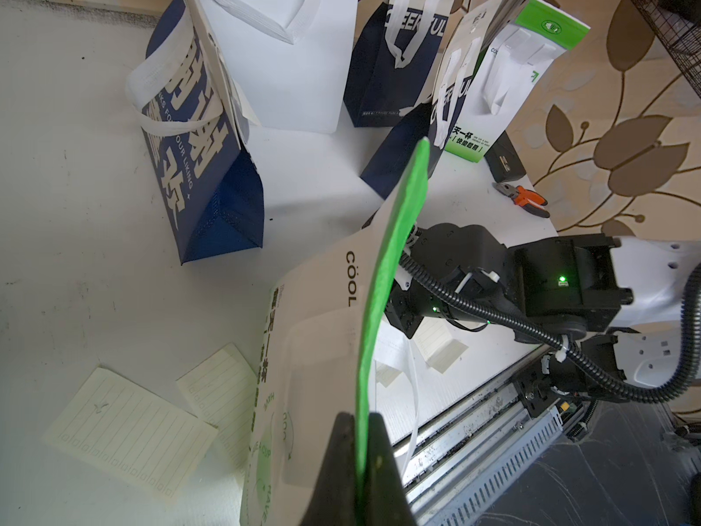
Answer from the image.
What depth would a depth sensor at the camera report for the surface at (487,274)?
approx. 23.5 centimetres
From where this photo was taken, how far away is the surface at (625,21)?
approx. 57.3 centimetres
Work out how much farther the surface at (270,234) lies from the camera than the surface at (147,79) does.
approx. 11.7 centimetres
How far is it from the surface at (148,159) over to the surface at (625,21)?
approx. 90.6 centimetres
How far is the surface at (147,79) from the surface at (525,130)?
approx. 84.7 centimetres
Which is at less depth: the surface at (525,130) or the surface at (148,159)?
the surface at (148,159)
Next, the distance between the surface at (95,435) and the surface at (270,234).
approx. 27.1 centimetres
Looking at this photo, what's the depth of the surface at (95,435)?
approx. 29.4 centimetres
